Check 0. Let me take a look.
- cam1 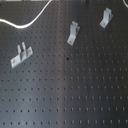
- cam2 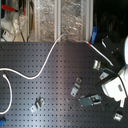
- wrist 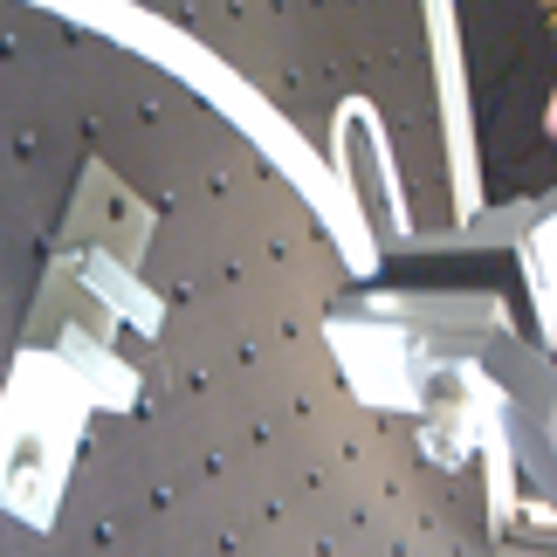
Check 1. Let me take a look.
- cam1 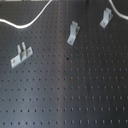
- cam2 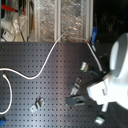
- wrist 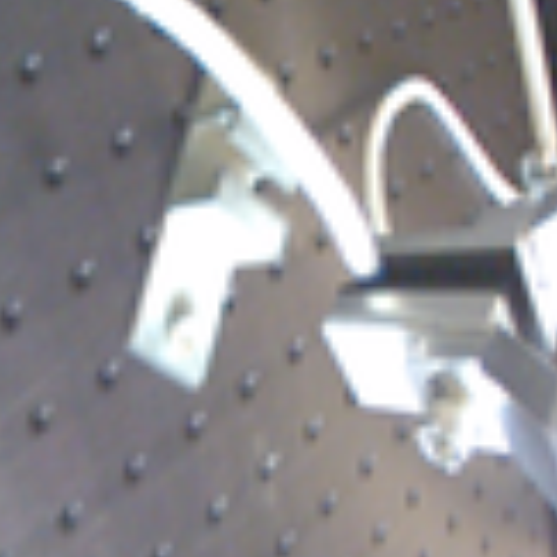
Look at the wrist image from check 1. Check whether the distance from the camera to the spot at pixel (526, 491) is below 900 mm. yes
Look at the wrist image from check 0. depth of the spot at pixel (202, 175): approx. 265 mm
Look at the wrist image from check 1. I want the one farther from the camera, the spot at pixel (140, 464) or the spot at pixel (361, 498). the spot at pixel (361, 498)
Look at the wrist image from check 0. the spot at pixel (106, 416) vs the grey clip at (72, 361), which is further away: the spot at pixel (106, 416)
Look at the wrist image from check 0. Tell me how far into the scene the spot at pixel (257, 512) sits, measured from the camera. approx. 278 mm
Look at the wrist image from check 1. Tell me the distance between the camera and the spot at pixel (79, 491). approx. 210 mm
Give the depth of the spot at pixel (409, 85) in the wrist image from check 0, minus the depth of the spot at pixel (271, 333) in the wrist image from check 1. 97 mm
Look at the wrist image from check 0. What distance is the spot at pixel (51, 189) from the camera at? approx. 222 mm
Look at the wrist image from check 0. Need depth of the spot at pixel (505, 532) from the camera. approx. 417 mm
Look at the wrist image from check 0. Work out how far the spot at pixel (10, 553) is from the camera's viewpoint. approx. 207 mm
